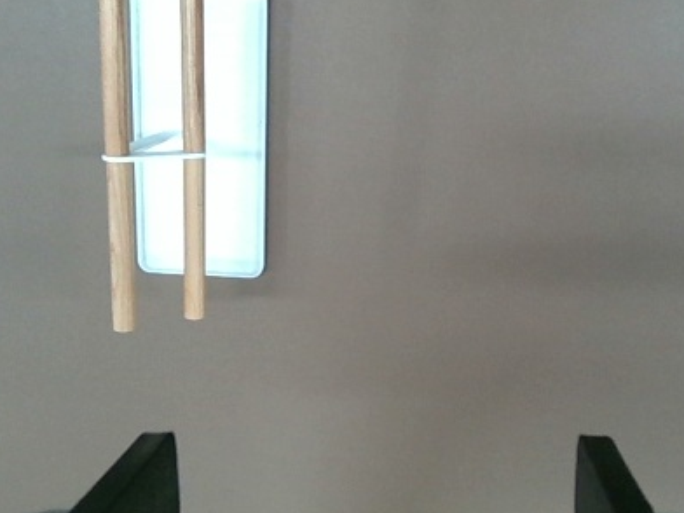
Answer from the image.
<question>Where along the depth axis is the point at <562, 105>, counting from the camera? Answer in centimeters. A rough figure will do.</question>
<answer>Somewhere near 54 cm.</answer>
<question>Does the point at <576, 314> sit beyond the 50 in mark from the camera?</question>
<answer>no</answer>
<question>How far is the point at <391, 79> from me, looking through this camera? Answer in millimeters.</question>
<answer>About 550 mm from the camera.</answer>
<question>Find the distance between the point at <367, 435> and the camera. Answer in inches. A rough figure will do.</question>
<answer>I'd say 25 in.</answer>
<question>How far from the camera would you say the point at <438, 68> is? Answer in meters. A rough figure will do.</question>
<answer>About 0.54 m.</answer>
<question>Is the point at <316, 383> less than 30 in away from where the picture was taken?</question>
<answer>yes</answer>
